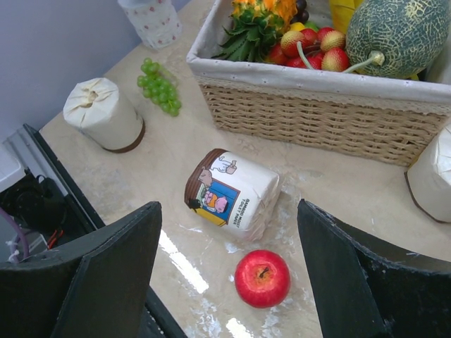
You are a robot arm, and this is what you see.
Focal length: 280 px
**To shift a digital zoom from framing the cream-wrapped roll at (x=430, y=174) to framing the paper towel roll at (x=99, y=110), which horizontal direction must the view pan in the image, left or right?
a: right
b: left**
b: left

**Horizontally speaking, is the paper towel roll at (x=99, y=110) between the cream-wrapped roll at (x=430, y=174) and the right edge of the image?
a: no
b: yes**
a: no

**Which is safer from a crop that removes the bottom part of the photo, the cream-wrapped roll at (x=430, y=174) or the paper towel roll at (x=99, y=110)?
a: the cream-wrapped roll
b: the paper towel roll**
b: the paper towel roll

